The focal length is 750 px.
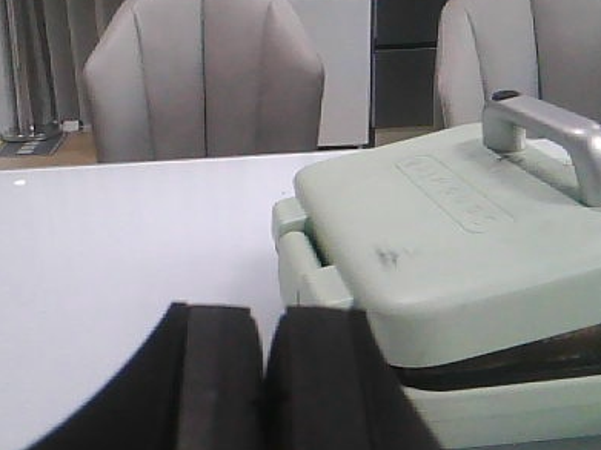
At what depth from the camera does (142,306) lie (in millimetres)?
574

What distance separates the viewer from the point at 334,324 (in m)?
0.108

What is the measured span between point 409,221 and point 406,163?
0.315ft

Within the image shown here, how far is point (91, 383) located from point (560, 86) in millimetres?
1176

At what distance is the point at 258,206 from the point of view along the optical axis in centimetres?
76.6

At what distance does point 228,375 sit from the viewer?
3.78 inches

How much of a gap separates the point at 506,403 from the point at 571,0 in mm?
1215

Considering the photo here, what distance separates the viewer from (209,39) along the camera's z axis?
1.585 metres

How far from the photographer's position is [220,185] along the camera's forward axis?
83.6cm

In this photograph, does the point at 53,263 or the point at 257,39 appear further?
the point at 257,39

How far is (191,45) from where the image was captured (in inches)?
62.11

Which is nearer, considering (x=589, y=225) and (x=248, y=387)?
(x=248, y=387)

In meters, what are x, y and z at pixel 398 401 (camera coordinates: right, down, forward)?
(0.012, 0.021, 0.092)

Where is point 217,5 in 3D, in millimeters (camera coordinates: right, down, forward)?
(-176, -468, 1579)

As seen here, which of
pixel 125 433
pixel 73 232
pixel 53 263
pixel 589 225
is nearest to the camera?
pixel 125 433

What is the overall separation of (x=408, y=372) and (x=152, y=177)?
55.4cm

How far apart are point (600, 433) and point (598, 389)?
3.0cm

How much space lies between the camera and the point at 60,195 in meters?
0.809

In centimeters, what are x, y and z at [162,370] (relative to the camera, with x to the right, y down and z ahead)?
(-1.7, 1.8, 9.4)

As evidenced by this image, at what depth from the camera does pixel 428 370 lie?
1.243 ft

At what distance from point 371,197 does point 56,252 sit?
0.332m

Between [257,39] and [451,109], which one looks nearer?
[451,109]

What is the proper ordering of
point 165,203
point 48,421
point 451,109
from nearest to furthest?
point 48,421, point 165,203, point 451,109
